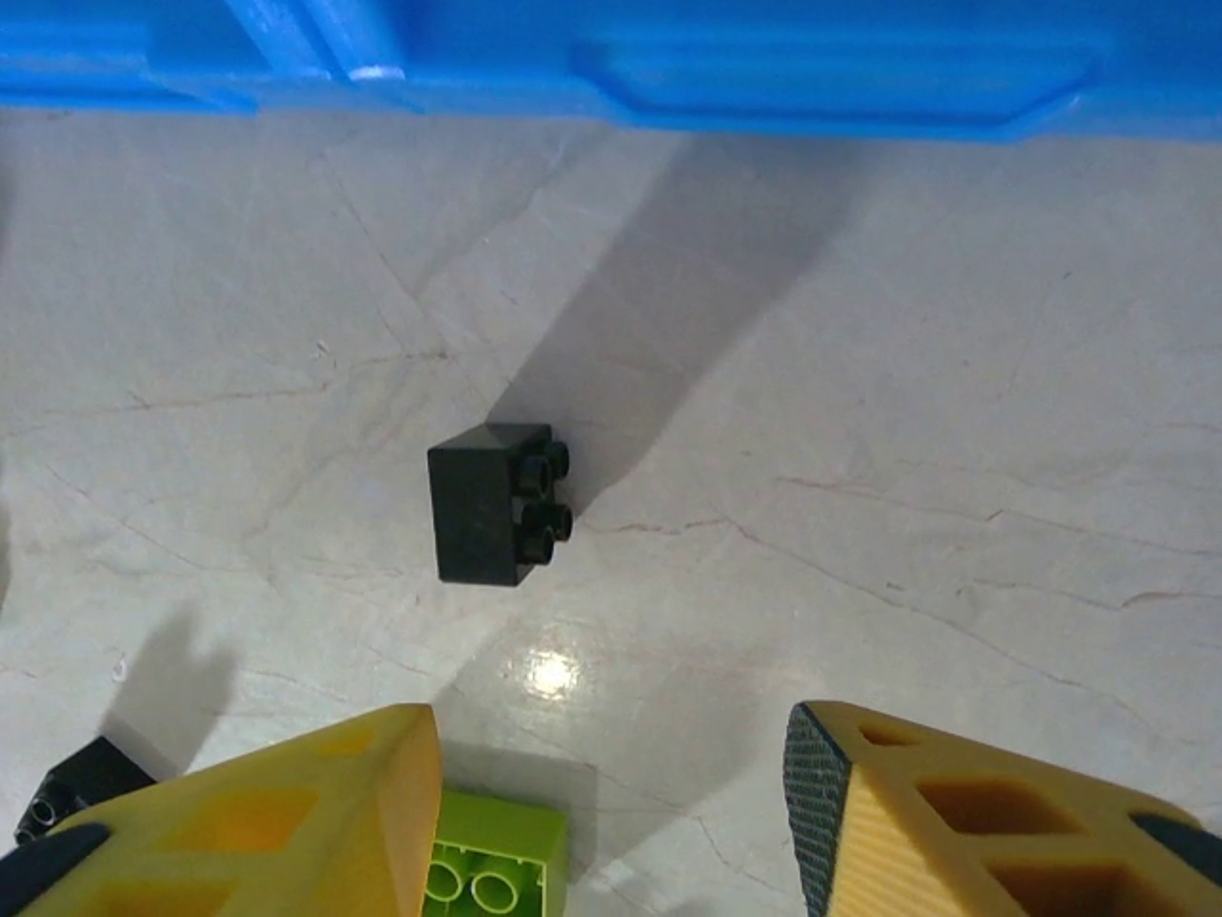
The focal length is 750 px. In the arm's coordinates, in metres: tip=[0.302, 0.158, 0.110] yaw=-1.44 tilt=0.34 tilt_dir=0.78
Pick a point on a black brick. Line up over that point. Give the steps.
Black brick: pixel (67, 788)
Where the gripper would land: (694, 528)
Gap right in the image ≈ -0.196 m
Gap up in the image ≈ -0.090 m
Image right, in the arm's axes = (cos(yaw), sin(yaw)) = (cos(-1.44), sin(-1.44)) = (0.130, -0.991)
Image up, in the arm's axes = (-sin(yaw), cos(yaw)) = (0.991, 0.130)
Move = gap right * image right + gap up * image up = -0.196 * (0.130, -0.991) + (-0.090) * (0.991, 0.130) = (-0.115, 0.183) m
New position = tip + move = (0.302, 0.158) + (-0.115, 0.183) = (0.187, 0.341) m
Length of the move = sqrt((-0.115)^2 + 0.183^2) = 0.216 m
Lined up before the move (within 0.02 m)? 0.216 >= 0.02, so no
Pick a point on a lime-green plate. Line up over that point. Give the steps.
Lime-green plate: pixel (493, 870)
Where the gripper would land: (694, 528)
Gap right in the image ≈ -0.052 m
Gap up in the image ≈ -0.093 m
Image right, in the arm's axes = (cos(yaw), sin(yaw)) = (cos(-1.44), sin(-1.44)) = (0.130, -0.991)
Image up, in the arm's axes = (-sin(yaw), cos(yaw)) = (0.991, 0.130)
Move = gap right * image right + gap up * image up = -0.052 * (0.130, -0.991) + (-0.093) * (0.991, 0.130) = (-0.099, 0.039) m
New position = tip + move = (0.302, 0.158) + (-0.099, 0.039) = (0.203, 0.197) m
Length of the move = sqrt((-0.099)^2 + 0.039^2) = 0.106 m
Lined up before the move (within 0.02 m)? 0.106 >= 0.02, so no
